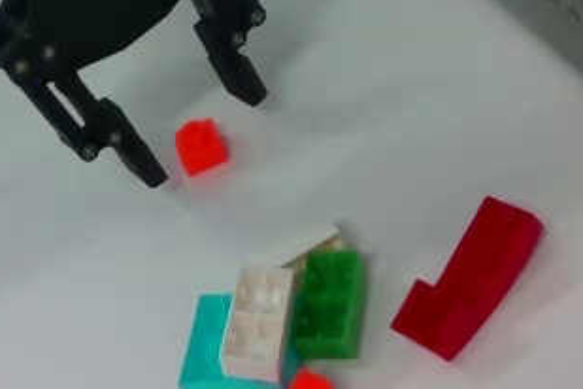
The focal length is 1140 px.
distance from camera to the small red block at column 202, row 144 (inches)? Roughly 15.6 in from the viewpoint.
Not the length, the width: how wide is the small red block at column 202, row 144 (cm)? Roughly 1.7 cm.
